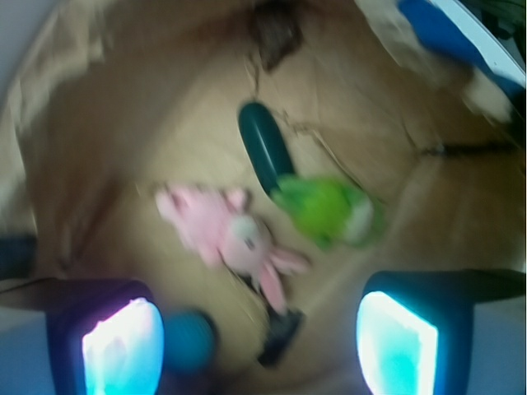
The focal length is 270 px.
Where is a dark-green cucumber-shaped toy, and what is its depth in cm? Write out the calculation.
Location: (263, 148)
Opposite edges: (247, 102), (278, 178)
Size in pixels = sqrt((278 - 247)^2 + (178 - 102)^2) = 82 px
True size ≈ 5.7 cm
Depth = focal length * true size / size in pixels = 270 * 5.7 / 82 = 18.8 cm
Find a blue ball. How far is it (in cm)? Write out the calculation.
Location: (188, 339)
Opposite edges: (189, 310), (191, 373)
Size in pixels = sqrt((191 - 189)^2 + (373 - 310)^2) = 63 px
True size ≈ 4.0 cm
Depth = focal length * true size / size in pixels = 270 * 4.0 / 63 = 17.1 cm
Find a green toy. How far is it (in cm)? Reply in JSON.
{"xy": [330, 210], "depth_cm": 16.7}
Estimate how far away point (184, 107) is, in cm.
20.2
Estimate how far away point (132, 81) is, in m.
0.17
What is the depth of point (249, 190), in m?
0.20
